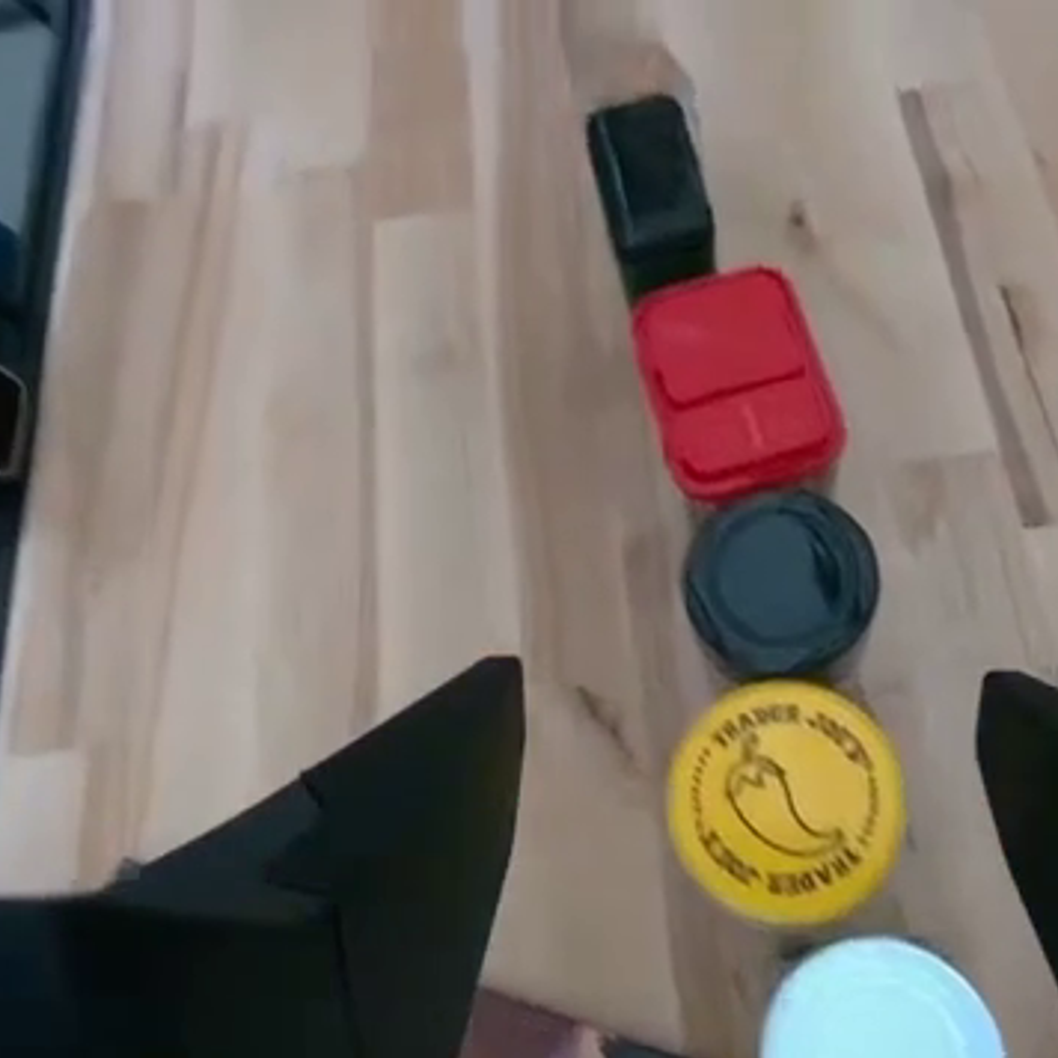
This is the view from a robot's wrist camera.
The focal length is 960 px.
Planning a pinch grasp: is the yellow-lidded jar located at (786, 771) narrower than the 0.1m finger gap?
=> yes
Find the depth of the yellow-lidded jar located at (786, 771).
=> around 0.196m
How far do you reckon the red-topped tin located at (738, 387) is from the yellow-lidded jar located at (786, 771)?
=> around 0.109m
